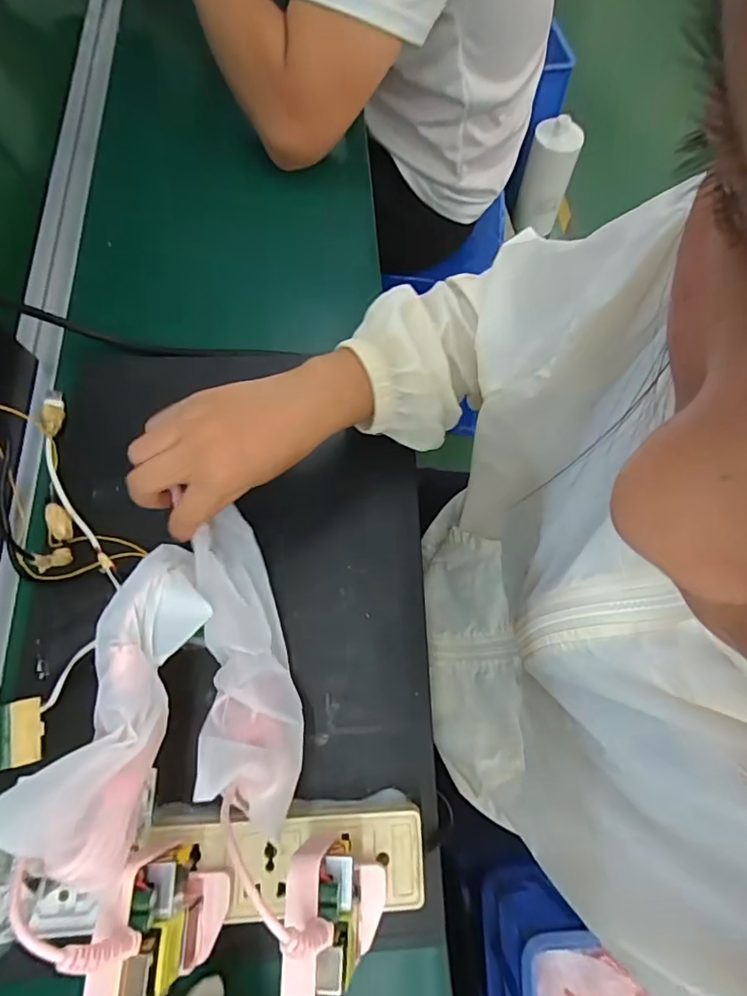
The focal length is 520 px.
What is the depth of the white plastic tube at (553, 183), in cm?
141.1
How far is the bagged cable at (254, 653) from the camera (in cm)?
33.1
